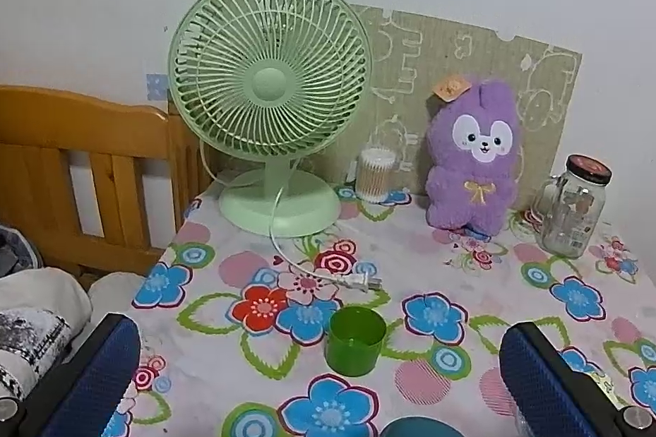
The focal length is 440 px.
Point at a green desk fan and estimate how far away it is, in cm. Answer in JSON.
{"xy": [271, 56], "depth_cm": 41.4}
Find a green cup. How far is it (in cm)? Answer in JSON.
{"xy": [357, 330], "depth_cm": 39.7}
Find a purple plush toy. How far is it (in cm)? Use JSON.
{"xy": [472, 136], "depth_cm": 57.4}
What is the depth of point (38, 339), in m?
0.462
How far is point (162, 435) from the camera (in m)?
0.295
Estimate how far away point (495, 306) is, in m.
0.473
